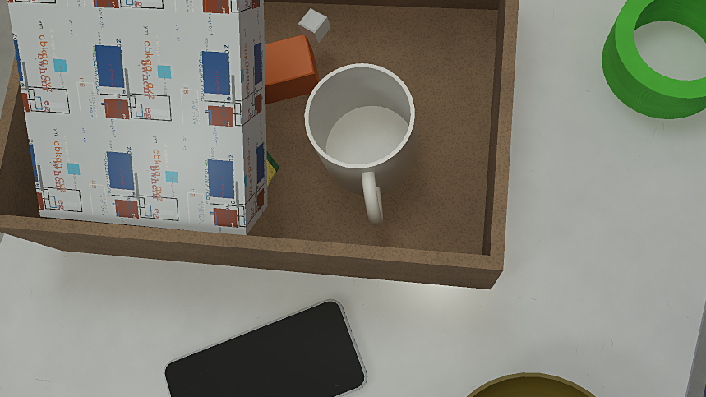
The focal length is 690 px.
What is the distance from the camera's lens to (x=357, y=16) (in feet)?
2.10

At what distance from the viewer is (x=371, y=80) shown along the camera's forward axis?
1.834 feet

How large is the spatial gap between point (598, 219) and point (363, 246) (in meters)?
0.22

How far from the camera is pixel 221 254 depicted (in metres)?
0.53

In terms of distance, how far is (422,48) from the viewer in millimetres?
625

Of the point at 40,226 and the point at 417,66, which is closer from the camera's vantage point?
the point at 40,226

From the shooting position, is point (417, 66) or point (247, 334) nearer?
point (247, 334)

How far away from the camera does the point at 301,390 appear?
564mm

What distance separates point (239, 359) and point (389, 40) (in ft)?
1.02

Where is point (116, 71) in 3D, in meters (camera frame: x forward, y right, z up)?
(0.463, -0.157, 0.085)

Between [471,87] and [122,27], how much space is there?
11.80 inches

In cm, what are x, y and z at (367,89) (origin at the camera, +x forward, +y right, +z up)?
(57.8, 1.2, 9.1)

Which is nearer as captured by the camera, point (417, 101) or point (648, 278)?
point (648, 278)

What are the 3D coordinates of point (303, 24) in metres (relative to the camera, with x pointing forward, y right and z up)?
(0.581, -0.041, 0.146)

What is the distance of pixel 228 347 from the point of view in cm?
57.9

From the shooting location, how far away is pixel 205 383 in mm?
575

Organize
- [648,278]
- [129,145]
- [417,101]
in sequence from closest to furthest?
[129,145]
[648,278]
[417,101]

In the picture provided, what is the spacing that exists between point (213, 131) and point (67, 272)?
9.77 inches

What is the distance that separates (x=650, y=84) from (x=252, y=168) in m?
0.32

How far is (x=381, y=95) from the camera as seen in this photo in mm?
586

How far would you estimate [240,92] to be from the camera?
455 millimetres

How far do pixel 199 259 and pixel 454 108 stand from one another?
25.4cm

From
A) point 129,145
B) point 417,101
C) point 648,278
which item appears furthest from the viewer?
point 417,101
